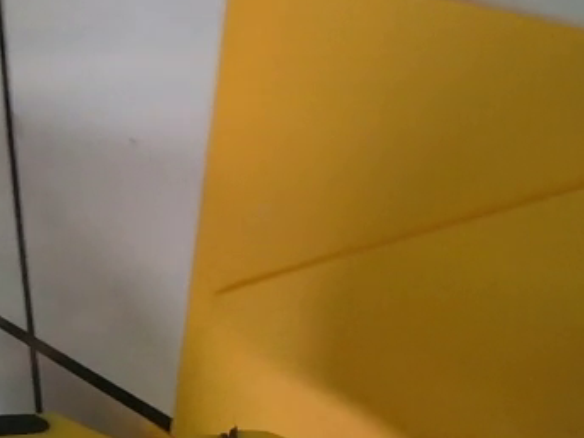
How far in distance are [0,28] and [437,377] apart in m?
0.12

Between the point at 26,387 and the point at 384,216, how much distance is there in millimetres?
125

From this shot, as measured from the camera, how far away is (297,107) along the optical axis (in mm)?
98

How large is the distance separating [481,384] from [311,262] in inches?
1.15

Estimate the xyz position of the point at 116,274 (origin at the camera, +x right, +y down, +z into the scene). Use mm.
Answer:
(-36, 11, 136)

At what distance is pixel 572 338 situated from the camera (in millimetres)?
81

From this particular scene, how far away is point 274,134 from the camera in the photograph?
0.10 meters

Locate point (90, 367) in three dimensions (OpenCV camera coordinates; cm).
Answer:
(-4.6, 3.4, 15.0)

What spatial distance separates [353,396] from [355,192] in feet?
0.10

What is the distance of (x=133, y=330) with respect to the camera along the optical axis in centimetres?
13.6

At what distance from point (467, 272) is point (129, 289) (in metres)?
0.07

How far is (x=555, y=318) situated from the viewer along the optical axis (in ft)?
0.27

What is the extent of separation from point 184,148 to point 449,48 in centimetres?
5.0

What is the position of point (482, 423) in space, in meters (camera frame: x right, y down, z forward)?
(0.025, 0.027, 0.090)

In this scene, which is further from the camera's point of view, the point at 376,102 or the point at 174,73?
the point at 174,73

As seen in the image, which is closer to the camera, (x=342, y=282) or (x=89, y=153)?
(x=342, y=282)

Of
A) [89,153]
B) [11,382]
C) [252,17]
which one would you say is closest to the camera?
[252,17]

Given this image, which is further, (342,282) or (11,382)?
(11,382)

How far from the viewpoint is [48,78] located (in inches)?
5.31

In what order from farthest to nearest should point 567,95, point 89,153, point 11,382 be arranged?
point 11,382 > point 89,153 > point 567,95

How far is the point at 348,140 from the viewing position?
93 millimetres

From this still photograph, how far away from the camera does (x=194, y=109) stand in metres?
0.11

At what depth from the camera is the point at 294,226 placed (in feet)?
0.34
